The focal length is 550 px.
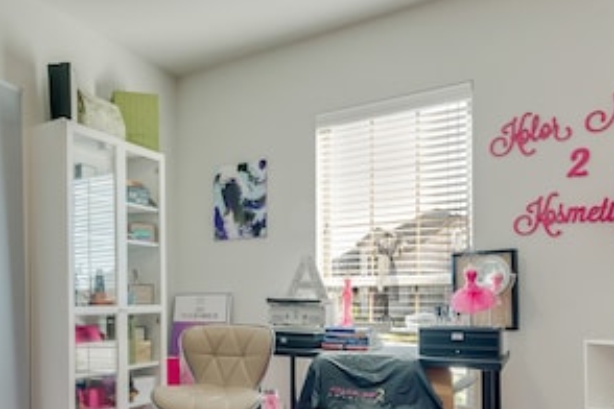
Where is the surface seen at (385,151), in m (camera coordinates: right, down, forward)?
(0.43, -0.29, 3.53)

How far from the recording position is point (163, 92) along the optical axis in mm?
4099

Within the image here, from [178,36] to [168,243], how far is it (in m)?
1.39

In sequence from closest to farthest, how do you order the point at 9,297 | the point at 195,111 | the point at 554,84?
the point at 9,297
the point at 554,84
the point at 195,111

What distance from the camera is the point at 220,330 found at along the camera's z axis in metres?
2.64

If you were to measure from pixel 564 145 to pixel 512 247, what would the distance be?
1.79ft

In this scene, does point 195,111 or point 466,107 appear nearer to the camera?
point 466,107

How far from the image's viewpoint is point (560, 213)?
3.03 m

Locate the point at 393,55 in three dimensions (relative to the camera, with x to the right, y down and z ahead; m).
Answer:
(0.46, -0.83, 3.54)

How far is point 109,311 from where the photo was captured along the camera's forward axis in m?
2.96

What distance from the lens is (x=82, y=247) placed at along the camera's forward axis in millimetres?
2864

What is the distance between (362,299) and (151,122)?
5.72ft

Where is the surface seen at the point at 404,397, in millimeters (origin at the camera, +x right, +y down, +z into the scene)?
(412, 863, 2445)

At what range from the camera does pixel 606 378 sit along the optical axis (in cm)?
270

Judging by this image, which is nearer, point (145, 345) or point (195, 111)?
point (145, 345)

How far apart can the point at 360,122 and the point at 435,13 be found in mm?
684

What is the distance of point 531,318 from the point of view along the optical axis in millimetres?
3016

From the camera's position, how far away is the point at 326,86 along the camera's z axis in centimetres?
371

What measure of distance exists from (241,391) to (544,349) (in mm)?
1572

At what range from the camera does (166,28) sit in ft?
11.6

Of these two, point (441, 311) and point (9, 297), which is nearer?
point (9, 297)

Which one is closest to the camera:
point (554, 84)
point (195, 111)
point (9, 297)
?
point (9, 297)

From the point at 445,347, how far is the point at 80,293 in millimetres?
1871
